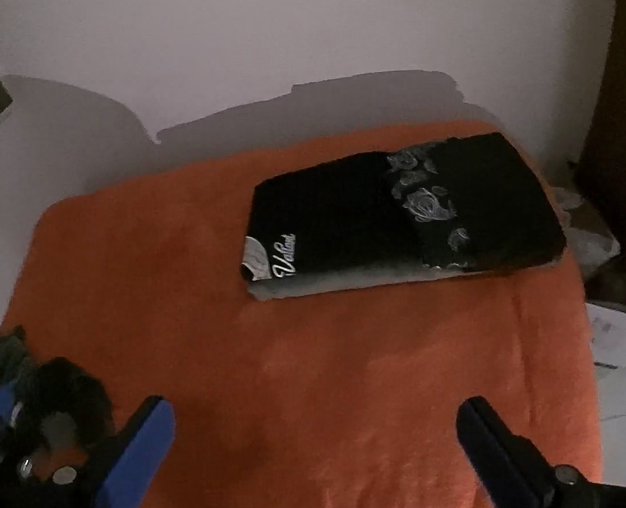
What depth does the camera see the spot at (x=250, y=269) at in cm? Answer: 59.0
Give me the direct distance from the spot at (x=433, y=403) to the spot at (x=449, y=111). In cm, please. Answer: 76.6
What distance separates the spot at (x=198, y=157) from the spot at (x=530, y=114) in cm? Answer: 100.2
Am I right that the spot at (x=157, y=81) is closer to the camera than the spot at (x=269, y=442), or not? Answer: nope
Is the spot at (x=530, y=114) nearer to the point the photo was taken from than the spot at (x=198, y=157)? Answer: yep
